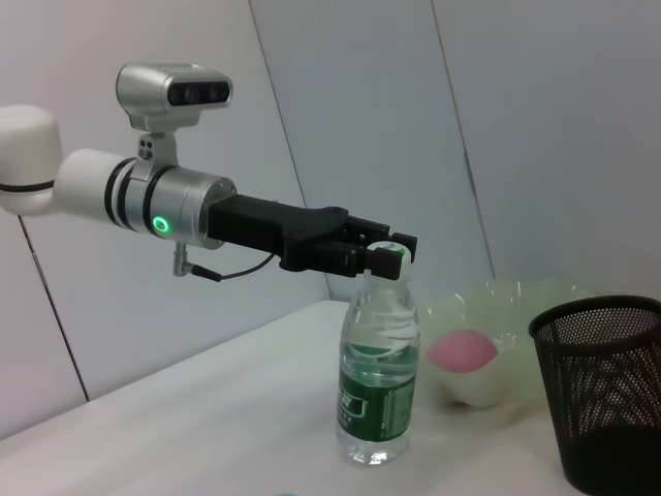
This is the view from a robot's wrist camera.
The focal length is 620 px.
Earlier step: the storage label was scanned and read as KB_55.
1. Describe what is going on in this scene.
A robot arm with a camera mounted on it reaches in from the left, with its dark gripper at the cap of a clear bottle. Behind the bottle are a pale, wavy-edged bowl and a pink rounded object, and a mesh container stands to the right. Plain, light panels form the background.
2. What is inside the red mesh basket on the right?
The mesh basket on the right is black, not red, and nothing can be clearly seen inside it.
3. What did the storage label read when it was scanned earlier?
The storage label read KB_55.
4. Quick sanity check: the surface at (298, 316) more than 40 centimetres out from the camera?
Yes.
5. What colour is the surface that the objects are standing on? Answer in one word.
White
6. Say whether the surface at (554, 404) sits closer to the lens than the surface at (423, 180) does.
Yes.
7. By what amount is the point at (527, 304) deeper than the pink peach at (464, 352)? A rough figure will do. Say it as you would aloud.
Twelve centimetres.
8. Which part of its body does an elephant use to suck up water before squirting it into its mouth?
Its trunk
